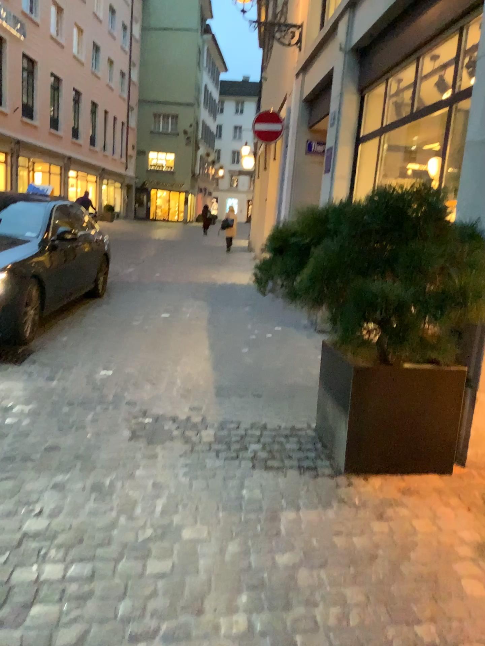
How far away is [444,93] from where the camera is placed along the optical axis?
390cm

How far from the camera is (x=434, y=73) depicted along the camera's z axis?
13.3 ft

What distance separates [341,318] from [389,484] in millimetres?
989

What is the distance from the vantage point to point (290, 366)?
4.91 m

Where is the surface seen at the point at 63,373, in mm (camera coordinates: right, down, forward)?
(-1465, 473, 4398)

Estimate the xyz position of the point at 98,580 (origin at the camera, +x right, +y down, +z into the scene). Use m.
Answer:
(-0.51, 0.95, 1.93)

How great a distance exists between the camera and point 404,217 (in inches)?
99.7

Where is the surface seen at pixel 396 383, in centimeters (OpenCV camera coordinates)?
(79, 34, 272)

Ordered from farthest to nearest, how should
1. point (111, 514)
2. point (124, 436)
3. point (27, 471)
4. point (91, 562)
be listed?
1. point (124, 436)
2. point (27, 471)
3. point (111, 514)
4. point (91, 562)

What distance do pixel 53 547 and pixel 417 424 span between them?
1817mm

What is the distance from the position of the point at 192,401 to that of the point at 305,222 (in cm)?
166

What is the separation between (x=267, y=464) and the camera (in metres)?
2.93

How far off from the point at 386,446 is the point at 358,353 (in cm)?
68

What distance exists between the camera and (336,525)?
7.80 ft

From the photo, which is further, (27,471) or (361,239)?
(27,471)

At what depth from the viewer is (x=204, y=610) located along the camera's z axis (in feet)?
5.91

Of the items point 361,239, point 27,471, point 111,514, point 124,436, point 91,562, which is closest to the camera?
point 91,562

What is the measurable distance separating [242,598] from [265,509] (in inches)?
24.3

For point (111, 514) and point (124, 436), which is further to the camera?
point (124, 436)

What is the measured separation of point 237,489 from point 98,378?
2025 millimetres

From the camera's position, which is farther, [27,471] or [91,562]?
[27,471]

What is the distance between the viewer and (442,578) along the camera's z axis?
204 cm

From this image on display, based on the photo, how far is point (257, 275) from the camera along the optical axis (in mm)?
2865
